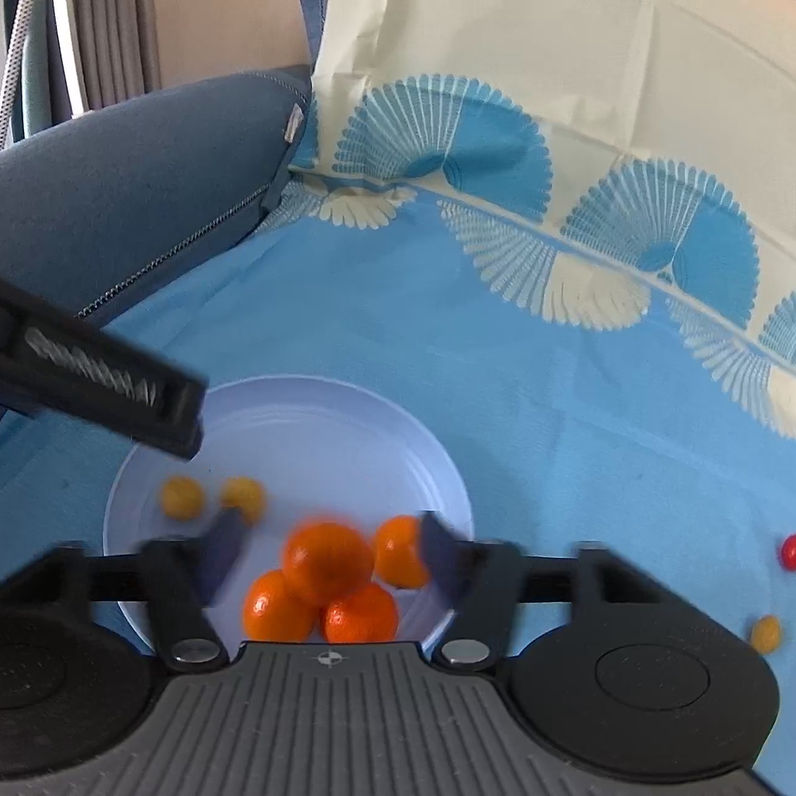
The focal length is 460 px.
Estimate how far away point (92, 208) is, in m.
0.290
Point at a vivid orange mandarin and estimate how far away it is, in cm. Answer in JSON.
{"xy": [328, 559], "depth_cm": 18.1}
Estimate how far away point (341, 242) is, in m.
0.432
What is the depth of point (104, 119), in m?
0.320
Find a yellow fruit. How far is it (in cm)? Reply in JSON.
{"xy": [182, 496], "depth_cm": 22.9}
